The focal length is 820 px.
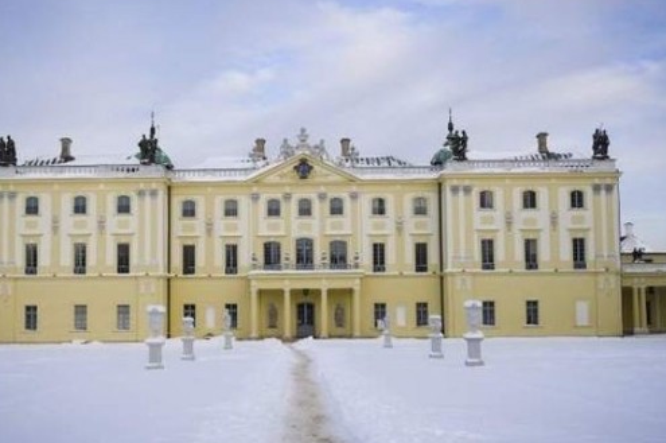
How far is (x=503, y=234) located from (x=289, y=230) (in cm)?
1304

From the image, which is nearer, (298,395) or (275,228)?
(298,395)

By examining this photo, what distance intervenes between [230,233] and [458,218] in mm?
13988

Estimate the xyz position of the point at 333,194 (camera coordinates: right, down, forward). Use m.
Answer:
(0.00, -1.68, 51.43)

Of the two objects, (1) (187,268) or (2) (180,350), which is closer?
(2) (180,350)

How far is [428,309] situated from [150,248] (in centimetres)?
1746

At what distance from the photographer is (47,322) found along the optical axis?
49951mm

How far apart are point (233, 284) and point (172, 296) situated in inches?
153

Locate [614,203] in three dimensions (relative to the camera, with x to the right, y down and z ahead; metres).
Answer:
(16.98, -1.05, 50.30)

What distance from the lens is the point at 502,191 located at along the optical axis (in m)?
50.4

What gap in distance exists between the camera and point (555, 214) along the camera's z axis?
50.3m

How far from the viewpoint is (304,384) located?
2103cm

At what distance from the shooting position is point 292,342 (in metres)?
46.6

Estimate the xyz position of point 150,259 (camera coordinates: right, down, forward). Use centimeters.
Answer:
(-1115, 230, 4997)

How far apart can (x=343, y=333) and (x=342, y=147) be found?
13.1m

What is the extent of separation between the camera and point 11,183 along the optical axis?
50.5m

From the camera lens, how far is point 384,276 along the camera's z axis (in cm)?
5096

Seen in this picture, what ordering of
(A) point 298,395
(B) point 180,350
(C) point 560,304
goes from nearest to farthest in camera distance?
(A) point 298,395
(B) point 180,350
(C) point 560,304

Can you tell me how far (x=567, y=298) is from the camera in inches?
1965

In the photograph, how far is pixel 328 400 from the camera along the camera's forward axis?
17423 millimetres

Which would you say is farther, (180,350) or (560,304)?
(560,304)

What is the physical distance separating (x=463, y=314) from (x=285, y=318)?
10520mm

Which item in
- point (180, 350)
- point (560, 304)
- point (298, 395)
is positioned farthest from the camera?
point (560, 304)
